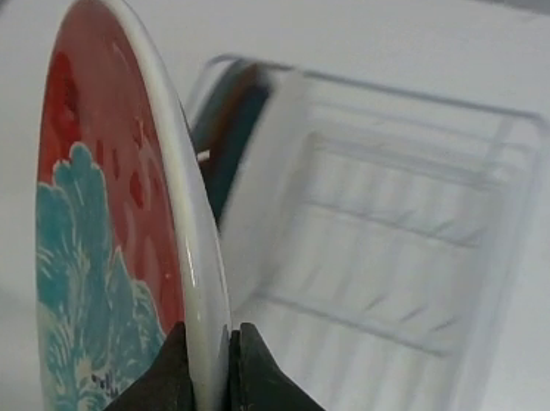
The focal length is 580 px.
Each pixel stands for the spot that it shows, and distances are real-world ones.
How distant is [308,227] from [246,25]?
0.896 ft

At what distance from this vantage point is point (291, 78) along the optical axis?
0.439 meters

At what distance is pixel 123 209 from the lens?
19.1 cm

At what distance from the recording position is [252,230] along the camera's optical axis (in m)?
0.422

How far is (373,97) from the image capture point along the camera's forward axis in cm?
64.3

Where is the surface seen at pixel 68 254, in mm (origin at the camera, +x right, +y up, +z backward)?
(-93, -22, -252)

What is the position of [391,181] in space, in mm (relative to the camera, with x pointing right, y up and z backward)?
(115, 23, -602)

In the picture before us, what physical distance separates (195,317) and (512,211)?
52.4 cm

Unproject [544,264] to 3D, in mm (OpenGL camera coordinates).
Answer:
(243, -55, -548)

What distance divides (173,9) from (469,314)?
0.503 m

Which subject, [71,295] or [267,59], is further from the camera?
[267,59]

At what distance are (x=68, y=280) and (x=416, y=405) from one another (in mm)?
364

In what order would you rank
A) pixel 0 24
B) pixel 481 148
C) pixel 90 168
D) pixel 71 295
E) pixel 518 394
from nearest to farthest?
1. pixel 90 168
2. pixel 71 295
3. pixel 518 394
4. pixel 481 148
5. pixel 0 24

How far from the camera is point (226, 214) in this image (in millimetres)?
389

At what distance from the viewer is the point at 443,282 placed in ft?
1.815

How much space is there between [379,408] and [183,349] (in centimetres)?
43.9

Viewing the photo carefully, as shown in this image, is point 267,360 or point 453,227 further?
point 453,227

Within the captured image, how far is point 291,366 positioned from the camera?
1.768ft

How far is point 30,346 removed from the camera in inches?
22.89

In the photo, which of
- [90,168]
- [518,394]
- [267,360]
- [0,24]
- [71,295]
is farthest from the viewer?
[0,24]

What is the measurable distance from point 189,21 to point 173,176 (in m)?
0.653

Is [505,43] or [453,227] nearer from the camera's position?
[453,227]

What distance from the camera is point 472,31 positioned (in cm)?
65.8
